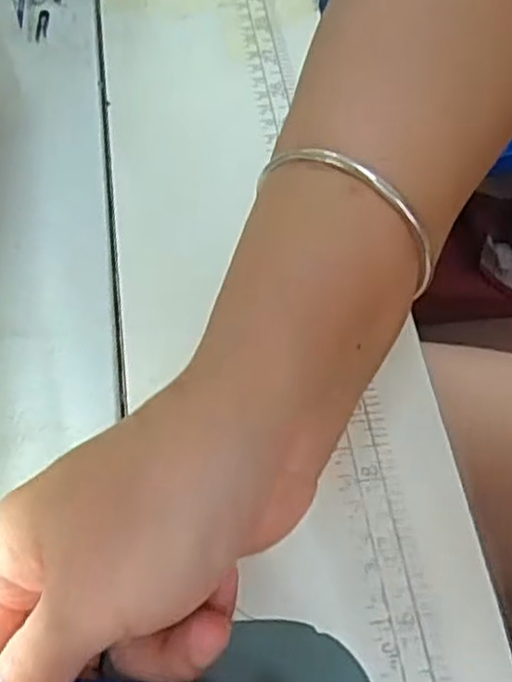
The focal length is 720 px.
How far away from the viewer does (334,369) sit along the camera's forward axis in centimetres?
20.0

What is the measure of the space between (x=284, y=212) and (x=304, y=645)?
0.141 metres

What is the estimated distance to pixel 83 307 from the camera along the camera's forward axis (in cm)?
30.0

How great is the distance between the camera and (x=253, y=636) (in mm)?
243

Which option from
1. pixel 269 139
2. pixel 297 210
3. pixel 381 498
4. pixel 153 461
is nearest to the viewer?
pixel 153 461

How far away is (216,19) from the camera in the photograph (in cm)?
38.1

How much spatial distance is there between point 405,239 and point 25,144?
0.216 meters

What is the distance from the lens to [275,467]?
19.1cm

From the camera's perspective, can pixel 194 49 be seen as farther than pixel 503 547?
No

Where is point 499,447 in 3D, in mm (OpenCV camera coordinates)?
(171, 74, 510)

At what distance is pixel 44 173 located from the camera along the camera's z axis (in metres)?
0.336

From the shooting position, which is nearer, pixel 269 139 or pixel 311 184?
pixel 311 184

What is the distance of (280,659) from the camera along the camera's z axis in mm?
240

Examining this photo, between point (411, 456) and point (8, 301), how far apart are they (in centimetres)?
17.6

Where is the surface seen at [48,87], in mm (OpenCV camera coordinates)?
(-106, -130, 361)

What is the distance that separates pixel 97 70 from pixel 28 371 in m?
0.173

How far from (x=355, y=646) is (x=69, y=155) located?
24.6 centimetres

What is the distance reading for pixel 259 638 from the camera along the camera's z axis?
24.2cm

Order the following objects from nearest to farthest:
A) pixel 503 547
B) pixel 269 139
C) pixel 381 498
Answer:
pixel 381 498, pixel 269 139, pixel 503 547

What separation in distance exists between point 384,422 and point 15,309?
0.518ft

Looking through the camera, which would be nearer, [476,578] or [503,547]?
[476,578]

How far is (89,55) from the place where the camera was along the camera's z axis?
0.368 meters

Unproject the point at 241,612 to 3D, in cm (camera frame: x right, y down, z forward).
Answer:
(-0.5, 9.1, 24.7)
